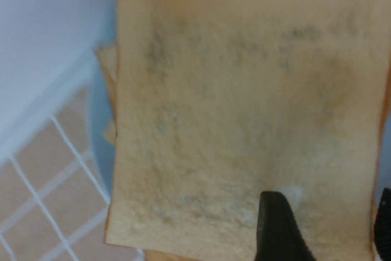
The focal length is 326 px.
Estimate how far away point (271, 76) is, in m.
0.138
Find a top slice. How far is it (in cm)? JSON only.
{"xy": [245, 109], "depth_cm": 14.0}
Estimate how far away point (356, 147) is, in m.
0.133
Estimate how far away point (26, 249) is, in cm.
24.0
